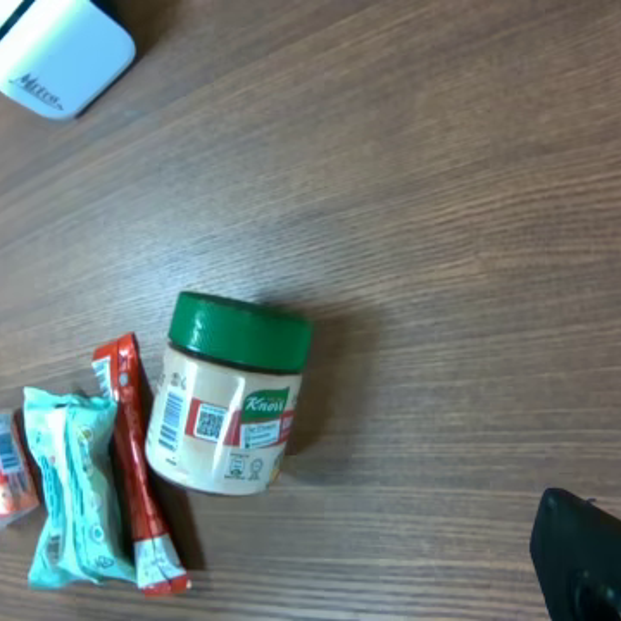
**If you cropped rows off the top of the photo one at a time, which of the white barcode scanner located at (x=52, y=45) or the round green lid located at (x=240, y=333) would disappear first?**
The white barcode scanner.

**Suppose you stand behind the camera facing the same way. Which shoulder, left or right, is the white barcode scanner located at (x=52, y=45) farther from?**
Right.

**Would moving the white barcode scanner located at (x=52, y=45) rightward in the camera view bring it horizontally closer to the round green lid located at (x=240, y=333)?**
Yes.

